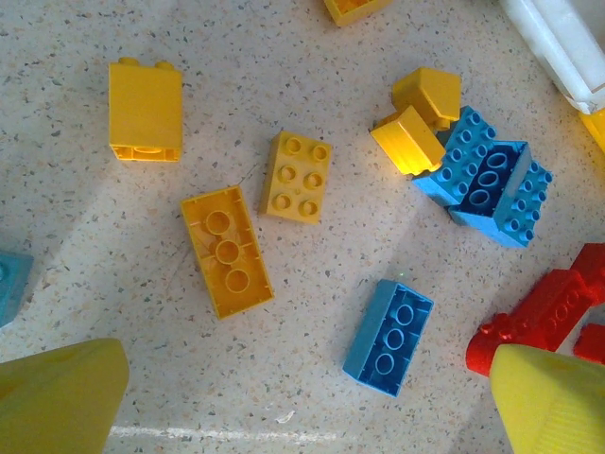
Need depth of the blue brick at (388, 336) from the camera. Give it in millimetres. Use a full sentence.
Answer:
Relative to the camera, the blue brick at (388, 336) sits at a depth of 231 millimetres.
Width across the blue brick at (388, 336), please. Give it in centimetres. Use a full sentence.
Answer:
To fit around the blue brick at (388, 336), the fingers should spread 3.7 centimetres.
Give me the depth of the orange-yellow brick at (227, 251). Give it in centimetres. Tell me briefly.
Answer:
The orange-yellow brick at (227, 251) sits 19.4 centimetres from the camera.
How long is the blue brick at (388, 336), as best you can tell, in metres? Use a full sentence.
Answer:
The object referred to as the blue brick at (388, 336) is roughly 0.064 metres long.
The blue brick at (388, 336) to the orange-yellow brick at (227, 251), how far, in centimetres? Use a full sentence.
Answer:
The orange-yellow brick at (227, 251) lies at a distance from the blue brick at (388, 336) of about 11.6 centimetres.
